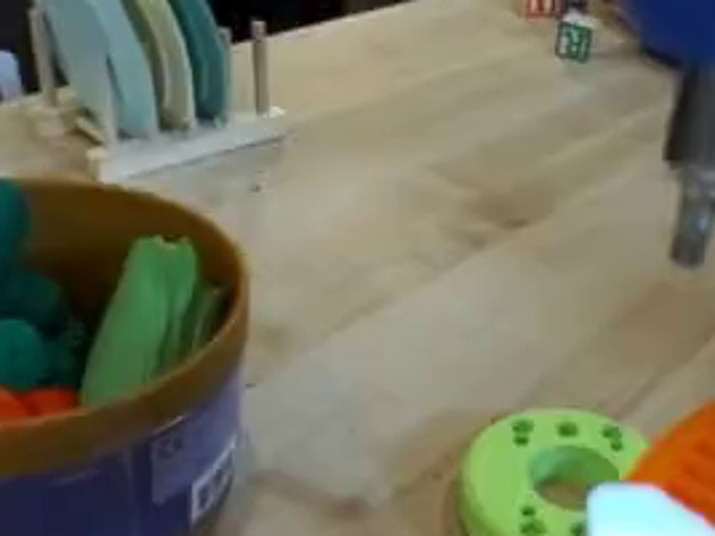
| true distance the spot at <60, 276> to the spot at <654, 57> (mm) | 620 |
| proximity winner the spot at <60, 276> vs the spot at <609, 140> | spot at <60, 276> |
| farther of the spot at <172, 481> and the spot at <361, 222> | spot at <361, 222> |
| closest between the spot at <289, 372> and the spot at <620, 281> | spot at <289, 372> |
